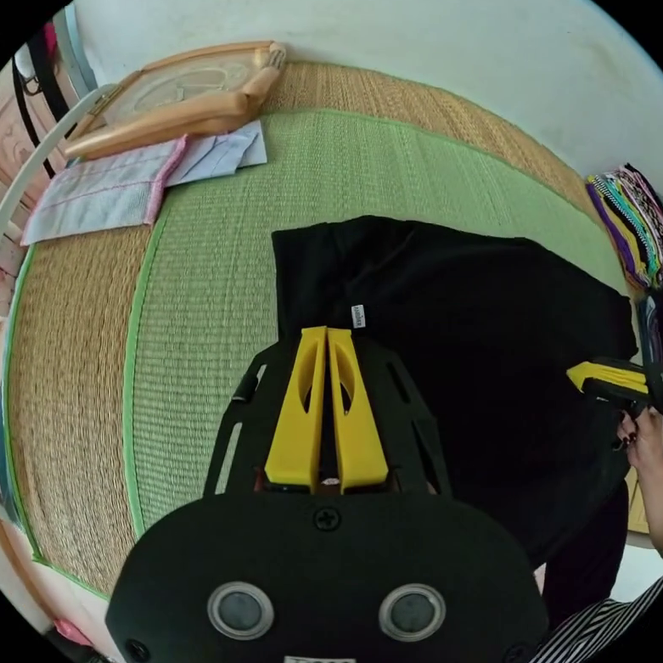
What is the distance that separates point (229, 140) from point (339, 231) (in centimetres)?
22.7

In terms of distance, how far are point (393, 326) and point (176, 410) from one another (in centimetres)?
22.5

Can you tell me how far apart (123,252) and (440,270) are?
1.230ft

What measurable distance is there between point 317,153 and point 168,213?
210 mm

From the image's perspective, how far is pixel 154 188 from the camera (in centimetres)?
21.6

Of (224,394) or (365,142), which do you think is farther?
(365,142)

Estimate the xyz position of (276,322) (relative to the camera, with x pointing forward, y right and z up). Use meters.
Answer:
(0.223, -0.052, 0.009)

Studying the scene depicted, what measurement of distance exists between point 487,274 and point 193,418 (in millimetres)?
365

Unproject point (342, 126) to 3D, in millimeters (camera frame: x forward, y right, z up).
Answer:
(299, 18, 324)

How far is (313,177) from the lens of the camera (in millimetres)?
267

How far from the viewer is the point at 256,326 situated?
0.220 meters

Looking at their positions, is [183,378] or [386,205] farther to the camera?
[386,205]

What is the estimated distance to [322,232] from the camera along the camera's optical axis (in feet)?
0.802

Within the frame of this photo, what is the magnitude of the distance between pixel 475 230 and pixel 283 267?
0.899 feet

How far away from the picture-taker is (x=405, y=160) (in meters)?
0.300

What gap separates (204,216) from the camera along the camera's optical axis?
0.236 metres

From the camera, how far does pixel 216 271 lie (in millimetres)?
225

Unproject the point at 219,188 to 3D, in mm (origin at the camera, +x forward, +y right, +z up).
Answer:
(246, -137, 178)

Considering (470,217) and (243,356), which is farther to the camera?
(470,217)

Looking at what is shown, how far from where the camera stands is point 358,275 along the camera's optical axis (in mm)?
236

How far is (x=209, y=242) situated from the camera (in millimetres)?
230
